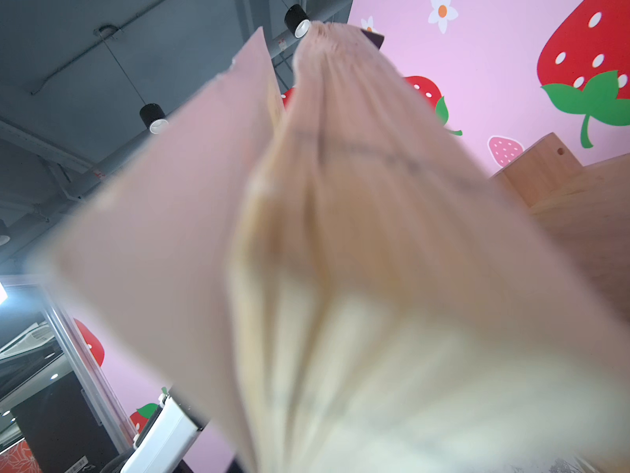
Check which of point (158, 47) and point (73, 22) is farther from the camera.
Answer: Point (158, 47).
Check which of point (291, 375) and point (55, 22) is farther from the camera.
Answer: Point (55, 22).
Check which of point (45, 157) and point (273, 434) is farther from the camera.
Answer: Point (45, 157).
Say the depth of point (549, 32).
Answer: ~0.40 m.
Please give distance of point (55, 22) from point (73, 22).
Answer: ~0.11 m.
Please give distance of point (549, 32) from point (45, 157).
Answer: ~3.18 m.
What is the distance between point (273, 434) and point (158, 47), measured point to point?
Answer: ~3.25 m.
